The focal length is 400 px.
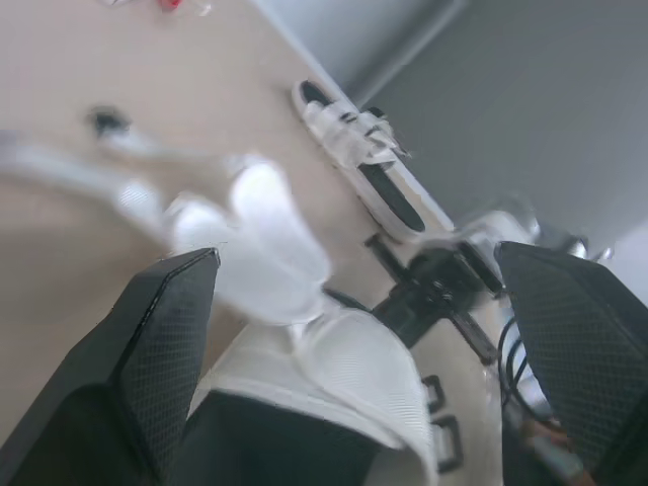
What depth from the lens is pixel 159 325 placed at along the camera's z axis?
2.65 inches

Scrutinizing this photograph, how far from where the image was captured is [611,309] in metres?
0.06

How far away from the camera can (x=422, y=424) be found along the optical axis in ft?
0.57

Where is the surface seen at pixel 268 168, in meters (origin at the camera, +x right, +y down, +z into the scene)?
(-0.035, -0.044, 0.245)

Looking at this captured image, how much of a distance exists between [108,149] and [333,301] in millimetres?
164

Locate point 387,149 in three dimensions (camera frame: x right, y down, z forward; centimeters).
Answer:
(7.9, -11.9, 51.8)

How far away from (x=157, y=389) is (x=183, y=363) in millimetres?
12

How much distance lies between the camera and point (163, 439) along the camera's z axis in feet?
0.22

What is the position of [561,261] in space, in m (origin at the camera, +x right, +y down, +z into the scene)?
(0.047, 0.004, 0.078)

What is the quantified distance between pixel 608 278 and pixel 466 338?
0.24 m

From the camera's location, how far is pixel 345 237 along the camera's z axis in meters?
0.43

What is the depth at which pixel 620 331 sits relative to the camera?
0.06 metres

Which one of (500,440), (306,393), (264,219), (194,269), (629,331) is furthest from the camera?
(500,440)

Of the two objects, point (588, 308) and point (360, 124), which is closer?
point (588, 308)

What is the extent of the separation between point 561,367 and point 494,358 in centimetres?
23.9

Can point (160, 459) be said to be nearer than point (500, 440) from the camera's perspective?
Yes

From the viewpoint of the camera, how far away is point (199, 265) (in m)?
0.09

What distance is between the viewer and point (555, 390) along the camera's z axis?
75mm

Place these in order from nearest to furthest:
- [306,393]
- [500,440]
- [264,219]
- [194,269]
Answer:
[194,269]
[306,393]
[264,219]
[500,440]

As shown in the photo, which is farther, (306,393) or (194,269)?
(306,393)

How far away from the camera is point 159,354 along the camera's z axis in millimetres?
67

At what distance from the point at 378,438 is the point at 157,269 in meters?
0.13

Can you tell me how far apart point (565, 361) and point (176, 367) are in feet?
0.24
